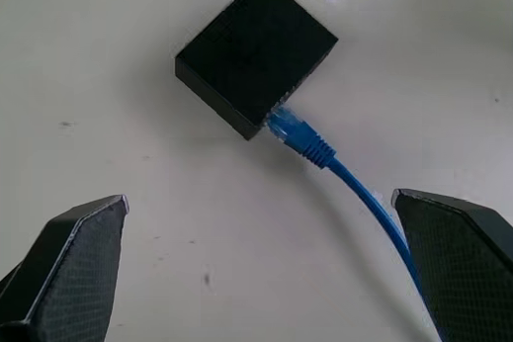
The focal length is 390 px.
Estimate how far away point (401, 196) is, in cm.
9.9
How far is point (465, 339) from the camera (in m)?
0.07
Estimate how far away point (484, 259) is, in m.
0.07
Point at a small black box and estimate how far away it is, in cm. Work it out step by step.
Pixel: (255, 53)
Edges: (207, 104), (297, 4)
Size in the image = √((297 - 207)² + (104 - 4)²) = 135 px
Real size ≈ 5.8 cm
Depth = focal length × real size / size in the image = 390 × 5.8 / 135 = 16.8 cm
